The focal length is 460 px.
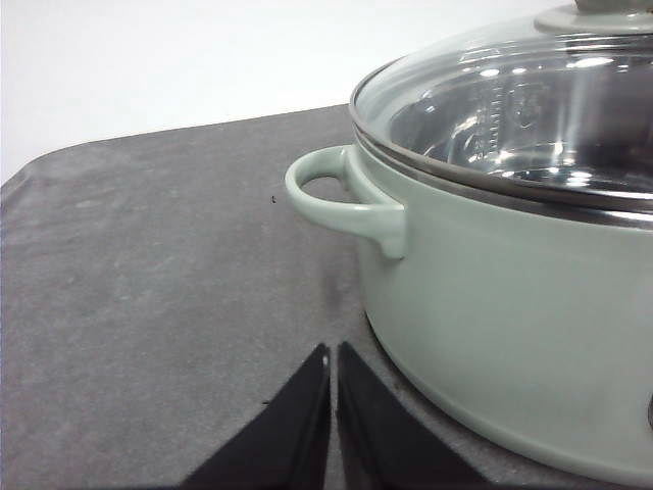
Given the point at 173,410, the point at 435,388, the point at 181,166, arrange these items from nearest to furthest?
the point at 435,388
the point at 173,410
the point at 181,166

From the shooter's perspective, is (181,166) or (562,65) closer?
(562,65)

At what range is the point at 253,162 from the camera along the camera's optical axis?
0.571m

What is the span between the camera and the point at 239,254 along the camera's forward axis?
0.397 m

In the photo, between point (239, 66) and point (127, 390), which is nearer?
point (127, 390)

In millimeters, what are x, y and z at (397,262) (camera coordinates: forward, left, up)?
(196, -25, -8)

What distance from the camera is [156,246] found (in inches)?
16.76

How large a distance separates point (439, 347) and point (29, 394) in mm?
258

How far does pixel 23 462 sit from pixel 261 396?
0.130 meters

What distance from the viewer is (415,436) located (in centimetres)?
8.1

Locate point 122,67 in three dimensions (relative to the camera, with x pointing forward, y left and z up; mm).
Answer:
(658, 306, 249)

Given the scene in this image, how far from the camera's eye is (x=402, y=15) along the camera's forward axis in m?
0.673

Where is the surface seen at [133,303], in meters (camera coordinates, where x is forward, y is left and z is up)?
(0.356, 0.158, -0.045)

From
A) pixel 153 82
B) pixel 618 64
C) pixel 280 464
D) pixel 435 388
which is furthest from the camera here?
pixel 153 82

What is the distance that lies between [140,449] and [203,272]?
0.158 meters

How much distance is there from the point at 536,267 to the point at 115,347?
281 mm

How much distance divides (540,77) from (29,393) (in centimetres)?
39.0

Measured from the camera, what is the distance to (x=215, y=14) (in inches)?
25.23

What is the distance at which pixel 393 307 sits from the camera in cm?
21.9

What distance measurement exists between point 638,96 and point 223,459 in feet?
1.102

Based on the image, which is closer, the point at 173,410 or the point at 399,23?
the point at 173,410

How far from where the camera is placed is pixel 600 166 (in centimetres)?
33.2

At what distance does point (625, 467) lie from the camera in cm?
16.7
